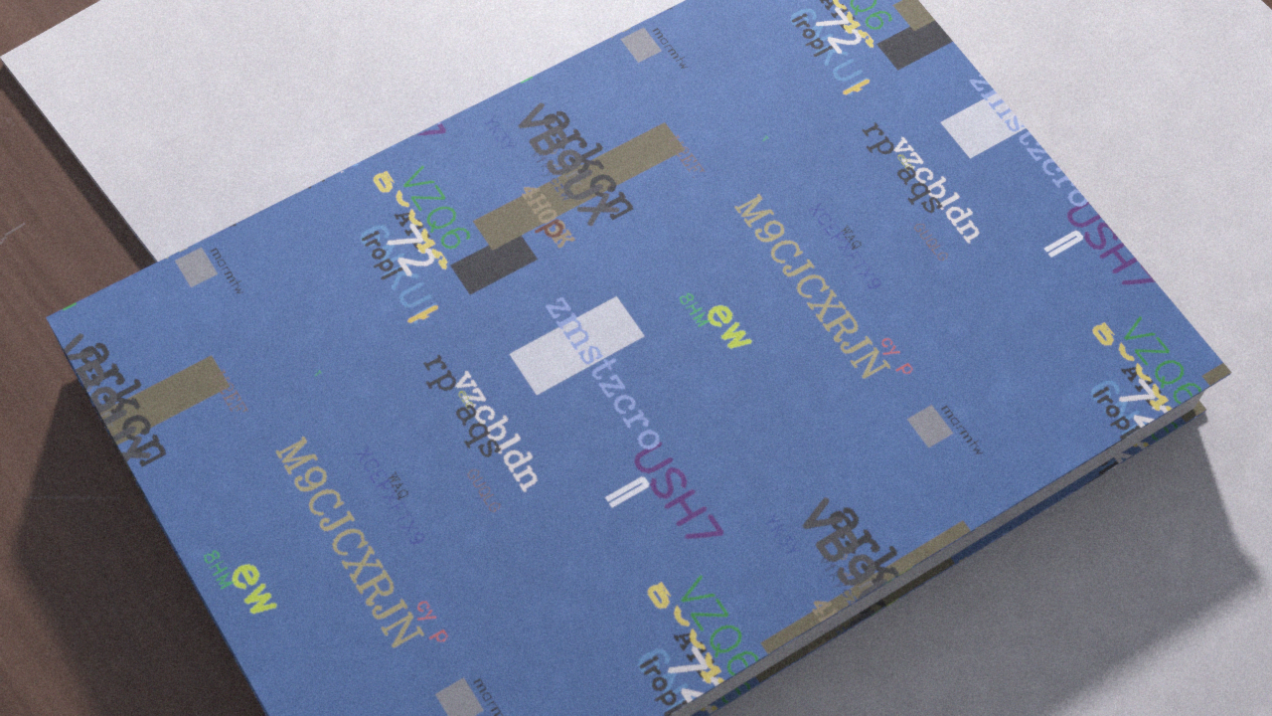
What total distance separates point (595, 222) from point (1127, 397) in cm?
10.2

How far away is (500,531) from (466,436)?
19 mm

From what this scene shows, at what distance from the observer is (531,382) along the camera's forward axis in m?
0.356

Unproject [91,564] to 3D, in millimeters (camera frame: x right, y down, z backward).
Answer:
(-98, 37, -358)

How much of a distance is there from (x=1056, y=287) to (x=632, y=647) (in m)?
0.106

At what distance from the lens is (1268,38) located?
0.416 m

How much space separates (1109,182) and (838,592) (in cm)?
11.3

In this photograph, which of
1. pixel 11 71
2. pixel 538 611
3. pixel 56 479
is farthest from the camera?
pixel 11 71

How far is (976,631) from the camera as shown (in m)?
0.355

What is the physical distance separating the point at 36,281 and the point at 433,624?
11.3 cm

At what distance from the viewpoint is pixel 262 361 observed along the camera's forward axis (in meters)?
0.356

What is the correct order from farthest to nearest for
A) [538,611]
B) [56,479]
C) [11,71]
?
[11,71]
[56,479]
[538,611]

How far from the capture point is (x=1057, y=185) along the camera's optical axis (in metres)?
0.378

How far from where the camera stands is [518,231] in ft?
1.214

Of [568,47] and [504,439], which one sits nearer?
[504,439]

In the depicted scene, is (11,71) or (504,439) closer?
(504,439)

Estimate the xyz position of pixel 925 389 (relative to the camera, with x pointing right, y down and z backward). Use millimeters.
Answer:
(52, 6, -358)

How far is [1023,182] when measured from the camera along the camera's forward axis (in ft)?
1.241

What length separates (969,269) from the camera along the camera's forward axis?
36.9 centimetres

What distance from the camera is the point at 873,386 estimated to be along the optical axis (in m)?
0.358

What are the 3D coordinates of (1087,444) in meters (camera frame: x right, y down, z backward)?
(0.080, 0.015, -0.354)

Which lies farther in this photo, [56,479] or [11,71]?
[11,71]

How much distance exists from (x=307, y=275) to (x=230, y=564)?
2.25 inches
